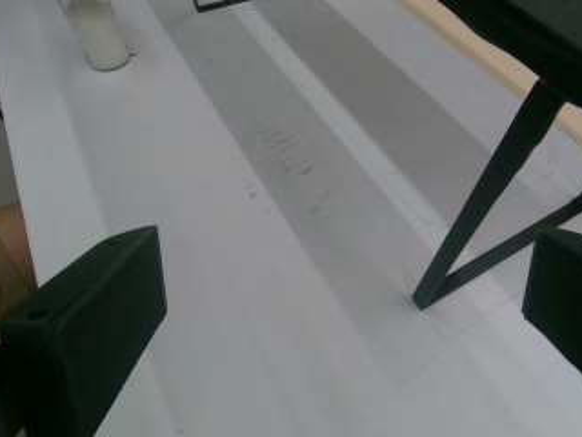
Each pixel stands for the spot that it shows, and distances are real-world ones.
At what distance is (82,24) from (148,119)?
0.385 ft

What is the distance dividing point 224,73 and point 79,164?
0.173m

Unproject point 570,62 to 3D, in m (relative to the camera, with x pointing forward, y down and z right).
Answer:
(0.111, -0.045, 0.082)

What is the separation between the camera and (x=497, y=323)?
0.874 ft

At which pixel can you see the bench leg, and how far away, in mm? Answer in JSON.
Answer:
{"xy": [484, 195], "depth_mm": 175}

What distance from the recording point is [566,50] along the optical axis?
0.364 feet

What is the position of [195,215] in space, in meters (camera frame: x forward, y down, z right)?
(0.316, -0.002, -0.075)

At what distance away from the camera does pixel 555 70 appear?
0.378ft

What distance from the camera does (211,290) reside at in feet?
0.918

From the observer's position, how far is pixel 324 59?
17.40 inches

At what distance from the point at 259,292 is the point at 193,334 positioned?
0.167 feet

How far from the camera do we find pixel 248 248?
300mm

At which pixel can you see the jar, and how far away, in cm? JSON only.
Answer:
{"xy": [95, 33], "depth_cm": 39.5}

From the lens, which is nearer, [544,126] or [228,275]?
[544,126]

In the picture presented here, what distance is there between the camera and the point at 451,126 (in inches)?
15.00

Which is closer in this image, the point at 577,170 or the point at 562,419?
the point at 562,419

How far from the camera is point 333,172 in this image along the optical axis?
0.345 meters

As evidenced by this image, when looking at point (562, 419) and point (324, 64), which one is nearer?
point (562, 419)

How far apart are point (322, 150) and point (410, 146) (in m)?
0.082
